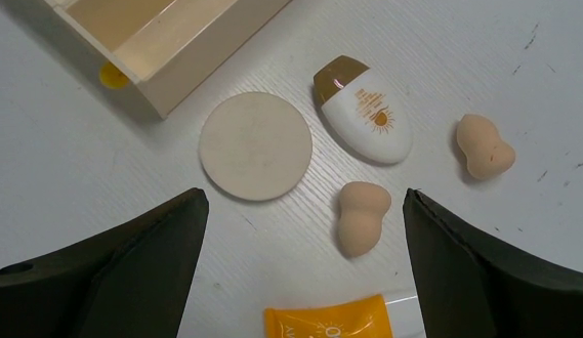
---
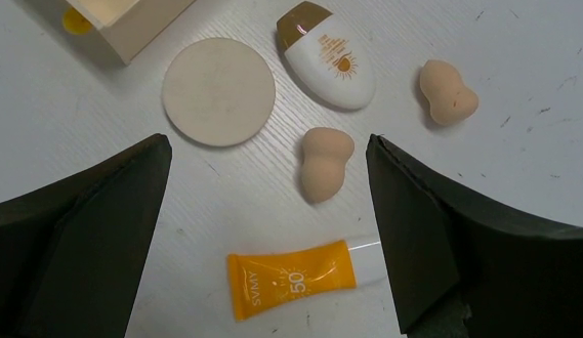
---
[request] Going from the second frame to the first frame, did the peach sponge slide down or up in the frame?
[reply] Down
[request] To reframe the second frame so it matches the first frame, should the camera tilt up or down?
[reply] Up
